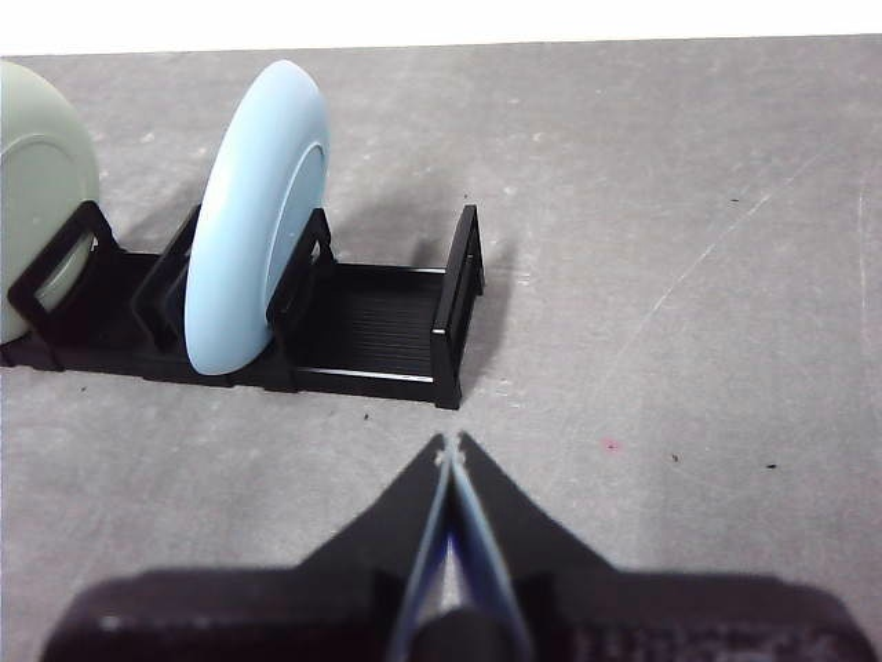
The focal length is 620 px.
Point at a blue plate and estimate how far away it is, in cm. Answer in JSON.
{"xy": [265, 189], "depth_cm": 31.5}
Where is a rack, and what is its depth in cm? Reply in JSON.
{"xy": [360, 330], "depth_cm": 46.2}
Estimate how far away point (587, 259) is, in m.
0.491
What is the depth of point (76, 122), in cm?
45.3
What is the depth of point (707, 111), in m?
0.604
